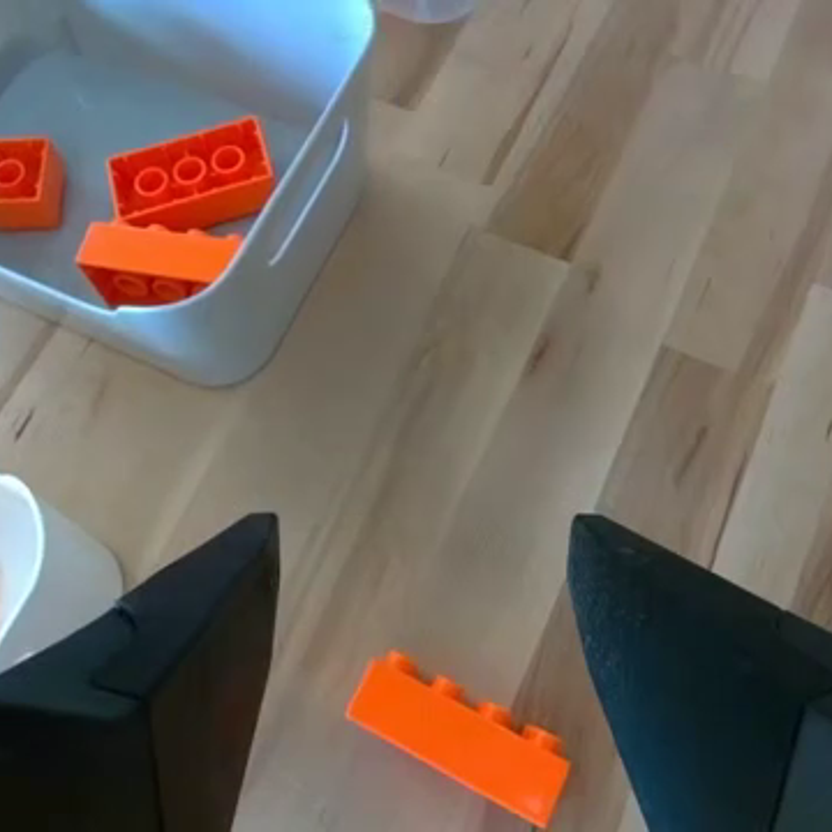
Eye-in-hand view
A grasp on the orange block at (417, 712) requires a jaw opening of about 23 millimeters.
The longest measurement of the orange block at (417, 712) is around 63 millimeters.
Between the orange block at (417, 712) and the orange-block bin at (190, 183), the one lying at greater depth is the orange-block bin.
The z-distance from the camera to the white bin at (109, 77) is 343 millimeters.
